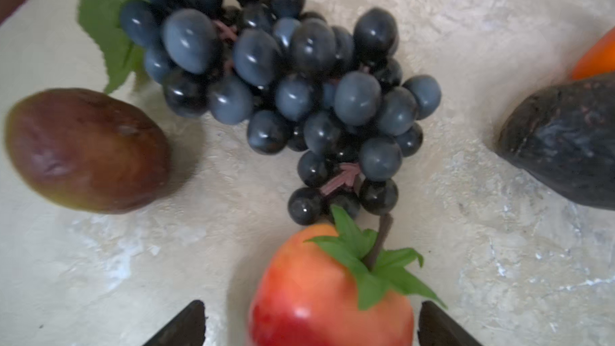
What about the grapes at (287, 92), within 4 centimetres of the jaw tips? No.
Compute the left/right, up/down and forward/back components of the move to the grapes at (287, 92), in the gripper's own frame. Left by 0.8 centimetres, up by 7.9 centimetres and forward by 3.4 centimetres.
